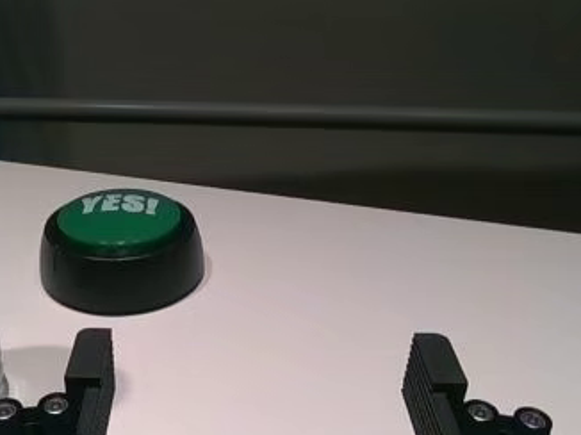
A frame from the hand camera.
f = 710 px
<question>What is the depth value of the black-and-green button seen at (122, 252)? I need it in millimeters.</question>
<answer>340 mm</answer>
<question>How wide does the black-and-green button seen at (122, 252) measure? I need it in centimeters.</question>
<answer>8.1 cm</answer>
